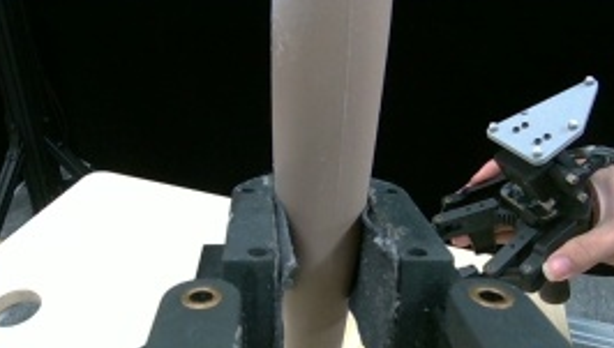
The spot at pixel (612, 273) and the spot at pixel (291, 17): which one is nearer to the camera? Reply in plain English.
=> The spot at pixel (291, 17) is nearer the lens.
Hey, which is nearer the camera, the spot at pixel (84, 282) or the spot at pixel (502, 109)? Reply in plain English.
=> Should be the spot at pixel (84, 282).
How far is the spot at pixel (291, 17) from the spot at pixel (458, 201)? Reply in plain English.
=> It comes to 0.352 m.
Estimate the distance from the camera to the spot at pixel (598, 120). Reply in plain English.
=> Approximately 1.076 m.
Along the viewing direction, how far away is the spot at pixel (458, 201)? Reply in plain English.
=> Close to 0.405 m.
